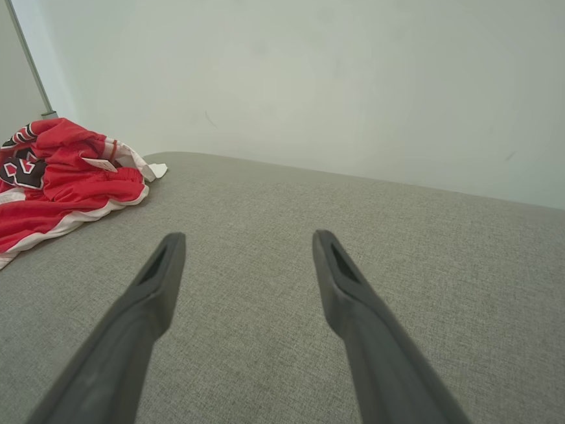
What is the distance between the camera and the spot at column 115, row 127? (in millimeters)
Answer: 897 mm
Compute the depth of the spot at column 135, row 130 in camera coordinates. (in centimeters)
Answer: 85.8 cm
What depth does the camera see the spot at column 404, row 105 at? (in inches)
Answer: 20.2 in
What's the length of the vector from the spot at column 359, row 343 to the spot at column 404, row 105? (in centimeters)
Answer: 51.1 cm
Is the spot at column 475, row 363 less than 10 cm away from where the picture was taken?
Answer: no
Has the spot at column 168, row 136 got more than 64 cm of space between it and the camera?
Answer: yes
